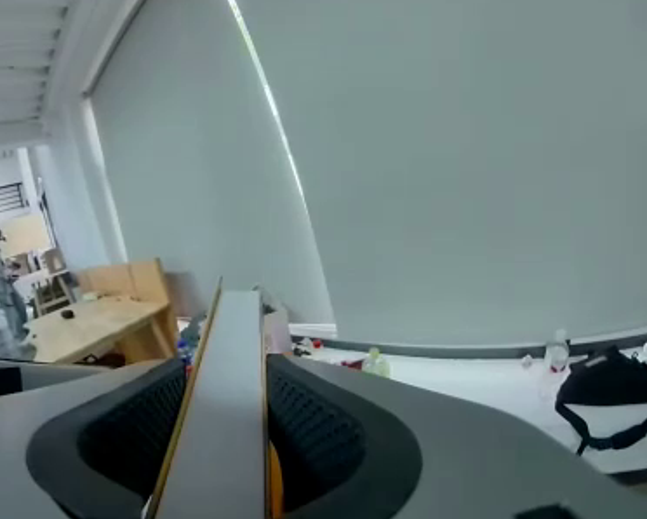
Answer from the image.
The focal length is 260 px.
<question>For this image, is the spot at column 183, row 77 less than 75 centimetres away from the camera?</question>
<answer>no</answer>
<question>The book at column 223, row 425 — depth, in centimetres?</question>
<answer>9.2 centimetres</answer>
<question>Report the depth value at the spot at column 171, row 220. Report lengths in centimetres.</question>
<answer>139.4 centimetres</answer>
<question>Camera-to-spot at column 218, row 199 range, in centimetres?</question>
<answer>118.9 centimetres</answer>
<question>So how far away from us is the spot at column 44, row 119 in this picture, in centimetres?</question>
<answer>143.0 centimetres</answer>
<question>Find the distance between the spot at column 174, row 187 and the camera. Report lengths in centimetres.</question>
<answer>128.5 centimetres</answer>
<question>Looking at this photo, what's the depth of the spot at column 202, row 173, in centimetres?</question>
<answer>116.6 centimetres</answer>
